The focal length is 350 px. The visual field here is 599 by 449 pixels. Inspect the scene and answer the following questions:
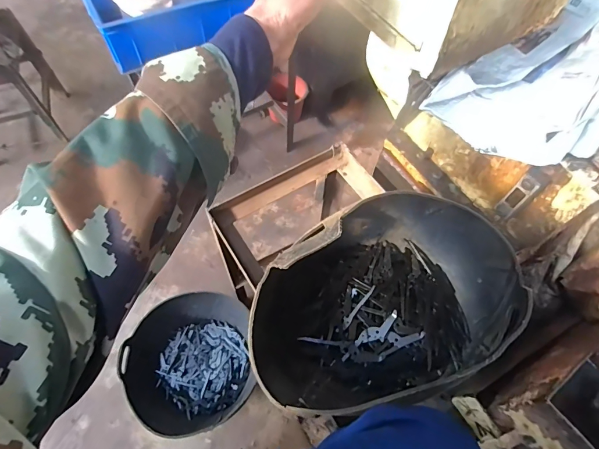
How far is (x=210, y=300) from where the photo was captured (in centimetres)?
126.8

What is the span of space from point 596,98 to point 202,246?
1.34m

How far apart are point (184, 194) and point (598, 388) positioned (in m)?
0.65

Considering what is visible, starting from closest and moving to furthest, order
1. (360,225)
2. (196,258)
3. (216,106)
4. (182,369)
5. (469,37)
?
1. (216,106)
2. (469,37)
3. (360,225)
4. (182,369)
5. (196,258)

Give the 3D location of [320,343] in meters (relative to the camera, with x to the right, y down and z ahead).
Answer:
(0.038, 0.215, 0.634)

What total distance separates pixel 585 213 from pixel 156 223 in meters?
0.56

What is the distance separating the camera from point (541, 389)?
16.74 inches

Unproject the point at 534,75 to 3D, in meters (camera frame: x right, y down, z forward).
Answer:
(0.370, -0.235, 0.552)

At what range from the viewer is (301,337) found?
2.100ft

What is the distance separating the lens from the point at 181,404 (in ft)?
3.77

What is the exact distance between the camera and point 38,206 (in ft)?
0.71

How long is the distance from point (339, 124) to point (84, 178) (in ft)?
6.01

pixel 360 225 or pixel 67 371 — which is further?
pixel 360 225

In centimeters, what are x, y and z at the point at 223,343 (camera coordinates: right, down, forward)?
(-27.0, 42.3, 124.7)

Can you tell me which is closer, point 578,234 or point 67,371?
point 67,371

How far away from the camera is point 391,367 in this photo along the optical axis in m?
0.60

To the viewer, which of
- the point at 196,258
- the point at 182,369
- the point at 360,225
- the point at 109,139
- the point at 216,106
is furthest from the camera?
the point at 196,258

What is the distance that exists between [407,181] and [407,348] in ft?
1.22

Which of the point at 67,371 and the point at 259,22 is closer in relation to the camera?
the point at 67,371

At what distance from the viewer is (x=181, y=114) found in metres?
0.26

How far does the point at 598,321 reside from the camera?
48.7 cm

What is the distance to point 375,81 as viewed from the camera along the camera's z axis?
2.972 ft

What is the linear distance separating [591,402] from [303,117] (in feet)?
5.51
